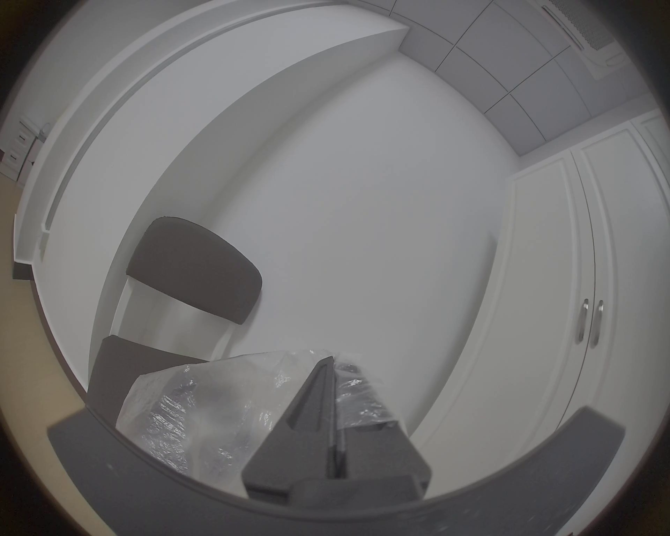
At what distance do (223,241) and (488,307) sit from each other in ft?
2.96

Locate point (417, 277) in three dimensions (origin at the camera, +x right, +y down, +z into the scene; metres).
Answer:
(0.362, 0.038, 0.739)

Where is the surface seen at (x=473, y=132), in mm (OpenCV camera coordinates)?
(1078, -1057, 961)

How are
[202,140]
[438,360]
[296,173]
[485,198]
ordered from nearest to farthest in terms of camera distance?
[202,140]
[296,173]
[438,360]
[485,198]

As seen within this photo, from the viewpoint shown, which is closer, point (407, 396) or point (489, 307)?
point (489, 307)

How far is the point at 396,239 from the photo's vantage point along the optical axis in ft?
2.40

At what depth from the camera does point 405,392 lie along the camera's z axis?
2.285 feet

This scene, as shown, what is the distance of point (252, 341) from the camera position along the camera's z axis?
59.2 centimetres

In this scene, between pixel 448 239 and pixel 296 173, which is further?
pixel 448 239

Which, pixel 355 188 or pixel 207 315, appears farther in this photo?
pixel 355 188

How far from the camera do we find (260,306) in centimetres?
60.8

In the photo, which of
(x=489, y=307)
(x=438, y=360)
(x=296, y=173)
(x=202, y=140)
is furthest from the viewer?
(x=438, y=360)

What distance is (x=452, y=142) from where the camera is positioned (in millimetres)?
879

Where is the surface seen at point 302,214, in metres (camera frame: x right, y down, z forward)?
(-0.120, -0.202, 0.659)

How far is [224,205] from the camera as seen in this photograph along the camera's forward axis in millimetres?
601

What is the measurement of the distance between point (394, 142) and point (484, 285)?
91.2 centimetres

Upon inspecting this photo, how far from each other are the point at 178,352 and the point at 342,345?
64.7 centimetres

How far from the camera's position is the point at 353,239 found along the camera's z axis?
692 mm

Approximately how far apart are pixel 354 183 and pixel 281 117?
0.43 metres

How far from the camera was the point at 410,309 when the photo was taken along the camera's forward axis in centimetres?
72.2

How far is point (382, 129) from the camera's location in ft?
2.53

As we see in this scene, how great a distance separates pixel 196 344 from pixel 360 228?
77.6 cm

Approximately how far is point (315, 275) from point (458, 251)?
2.360 ft
